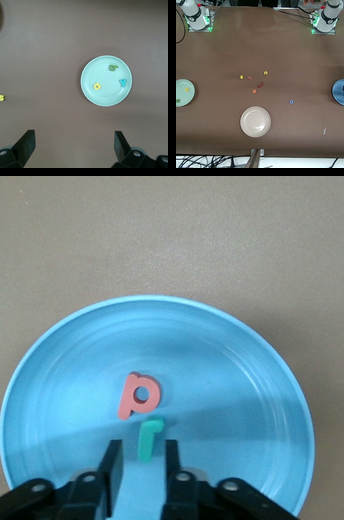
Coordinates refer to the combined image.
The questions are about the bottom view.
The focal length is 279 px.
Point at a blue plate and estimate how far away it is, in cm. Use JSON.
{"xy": [229, 377], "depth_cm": 17.6}
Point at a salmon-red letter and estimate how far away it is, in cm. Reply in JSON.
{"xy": [138, 397], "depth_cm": 18.4}
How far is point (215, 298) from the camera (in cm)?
17.8
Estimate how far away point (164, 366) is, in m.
0.180
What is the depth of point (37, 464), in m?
0.190
